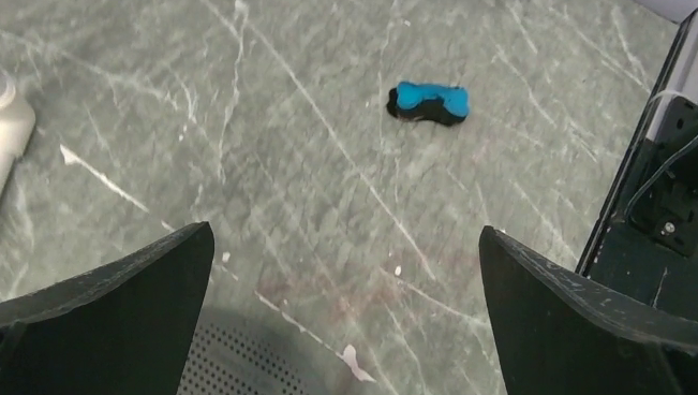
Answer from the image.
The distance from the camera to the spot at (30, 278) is 357mm.
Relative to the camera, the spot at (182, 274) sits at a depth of 127mm.
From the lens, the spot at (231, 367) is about 287mm away.
